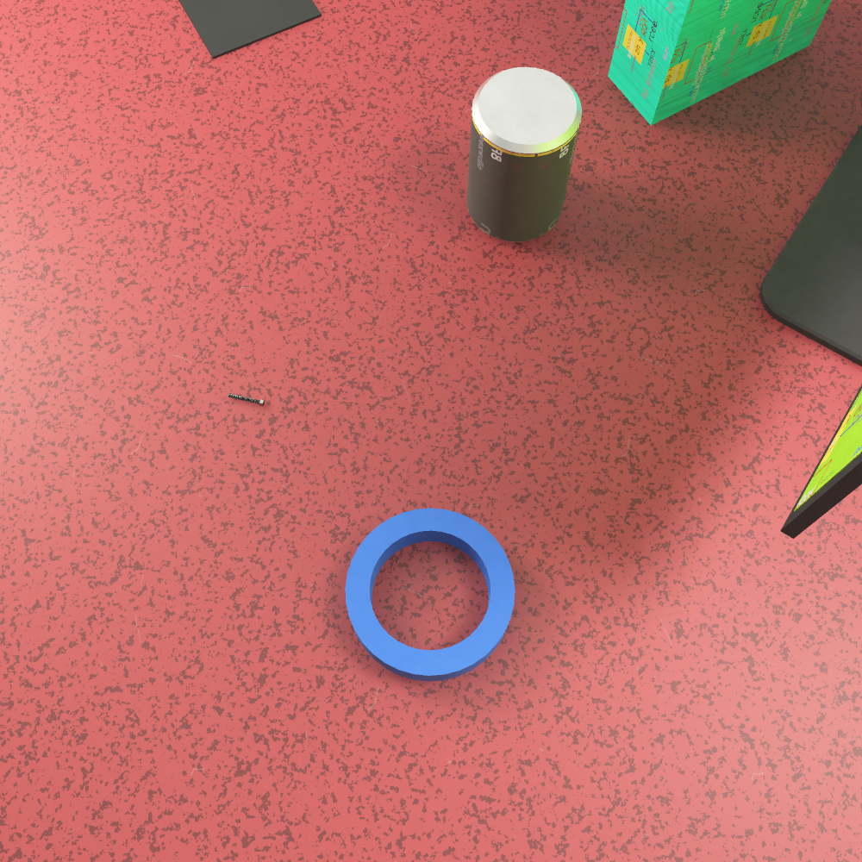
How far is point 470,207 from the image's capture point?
71.6cm

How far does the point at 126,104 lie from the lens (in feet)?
2.54

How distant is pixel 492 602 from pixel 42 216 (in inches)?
18.01

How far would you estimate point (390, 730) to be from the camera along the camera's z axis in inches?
22.91

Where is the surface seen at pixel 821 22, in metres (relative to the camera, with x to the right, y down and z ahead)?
(0.333, -0.349, 0.807)

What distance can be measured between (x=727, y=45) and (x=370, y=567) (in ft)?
1.58

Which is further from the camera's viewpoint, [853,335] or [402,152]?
[402,152]

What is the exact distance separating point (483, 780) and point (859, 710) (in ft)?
0.78

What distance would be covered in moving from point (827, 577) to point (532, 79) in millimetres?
386

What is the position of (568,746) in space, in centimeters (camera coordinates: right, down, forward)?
(8.4, 19.3, 57.8)

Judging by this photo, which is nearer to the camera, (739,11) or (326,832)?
(326,832)

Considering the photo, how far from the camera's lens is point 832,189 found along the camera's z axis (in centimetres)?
72.7

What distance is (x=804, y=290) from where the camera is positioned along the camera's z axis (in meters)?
0.69

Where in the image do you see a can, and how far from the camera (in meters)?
(521, 153), 0.622 meters

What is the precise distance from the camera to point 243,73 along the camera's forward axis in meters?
0.79

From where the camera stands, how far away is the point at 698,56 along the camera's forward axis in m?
0.71

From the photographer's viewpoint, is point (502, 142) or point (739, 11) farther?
point (739, 11)

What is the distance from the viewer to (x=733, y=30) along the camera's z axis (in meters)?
0.71
